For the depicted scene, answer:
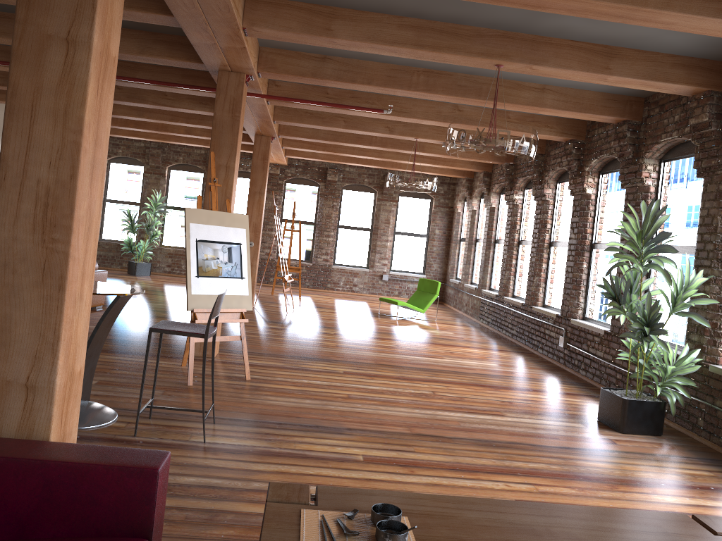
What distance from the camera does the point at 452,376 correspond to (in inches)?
281

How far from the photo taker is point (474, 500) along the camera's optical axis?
2272 mm

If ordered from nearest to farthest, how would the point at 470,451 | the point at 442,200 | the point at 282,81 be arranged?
the point at 470,451
the point at 282,81
the point at 442,200

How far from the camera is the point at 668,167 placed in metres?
6.87

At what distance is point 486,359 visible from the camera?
27.9ft

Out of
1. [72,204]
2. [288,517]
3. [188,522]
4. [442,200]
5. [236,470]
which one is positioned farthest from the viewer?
[442,200]

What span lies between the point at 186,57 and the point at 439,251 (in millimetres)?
10626

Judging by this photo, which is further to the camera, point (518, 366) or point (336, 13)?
point (518, 366)

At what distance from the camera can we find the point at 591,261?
8.39m

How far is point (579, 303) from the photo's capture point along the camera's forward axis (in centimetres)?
843

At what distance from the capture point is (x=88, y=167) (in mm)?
2403

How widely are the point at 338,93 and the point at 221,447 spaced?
17.6 ft

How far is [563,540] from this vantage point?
6.65 feet

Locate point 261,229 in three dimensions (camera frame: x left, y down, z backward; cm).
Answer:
(178, -22, -1111)

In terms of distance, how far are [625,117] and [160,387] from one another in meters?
5.66

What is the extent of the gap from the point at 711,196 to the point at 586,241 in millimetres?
2724

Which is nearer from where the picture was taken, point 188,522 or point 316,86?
point 188,522

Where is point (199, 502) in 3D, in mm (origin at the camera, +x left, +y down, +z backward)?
(839, 1354, -3238)

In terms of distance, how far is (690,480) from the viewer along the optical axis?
4.43 m

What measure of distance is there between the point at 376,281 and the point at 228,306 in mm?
10407

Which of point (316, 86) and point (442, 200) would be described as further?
point (442, 200)

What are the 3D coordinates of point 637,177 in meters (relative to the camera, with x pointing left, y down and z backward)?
(-3.11, -0.72, -7.03)

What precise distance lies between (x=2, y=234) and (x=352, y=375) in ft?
15.4
